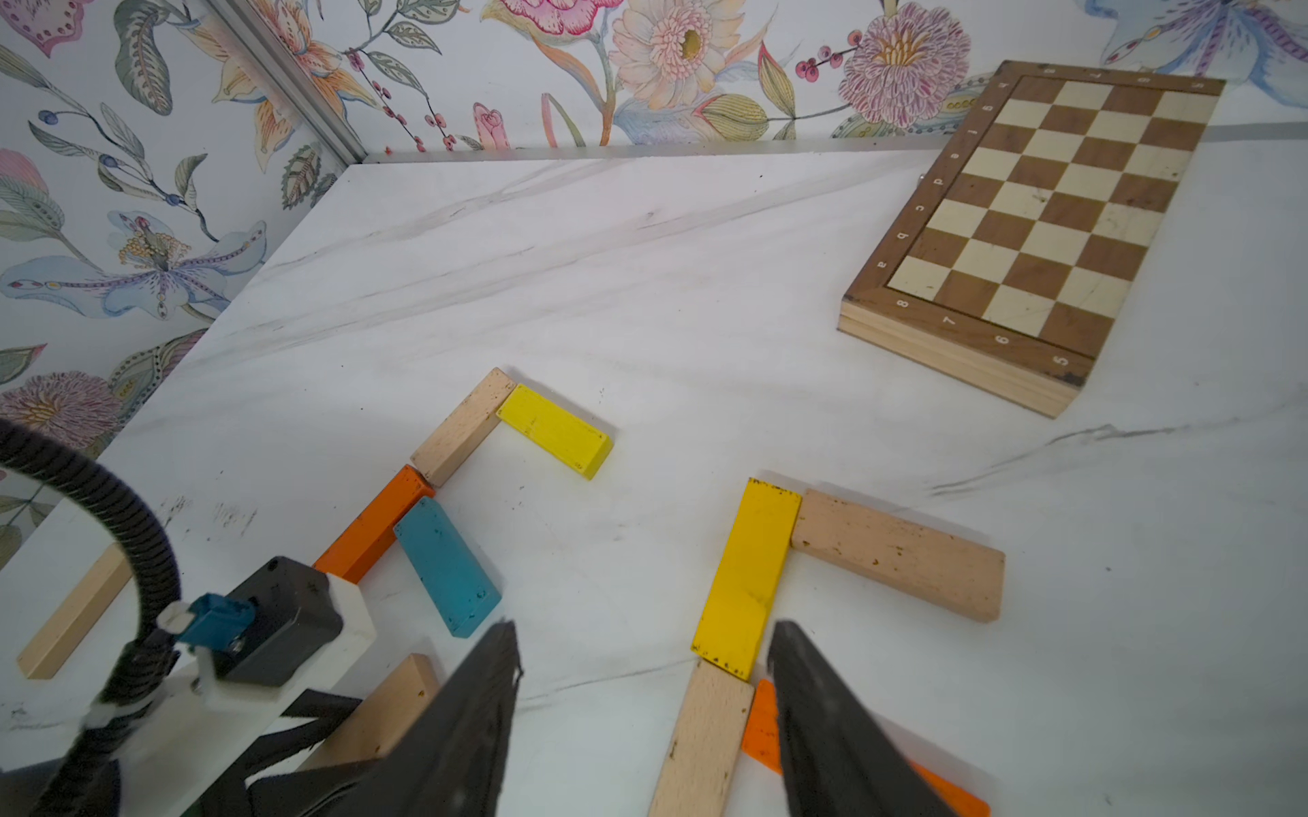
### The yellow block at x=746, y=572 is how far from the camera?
237 mm.

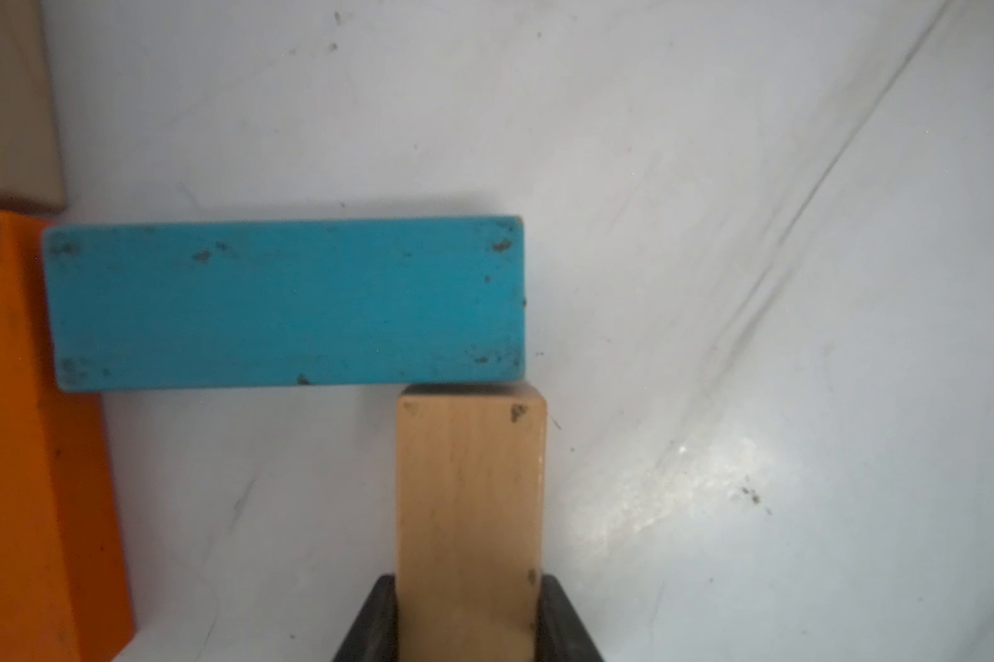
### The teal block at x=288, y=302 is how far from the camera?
78 mm.

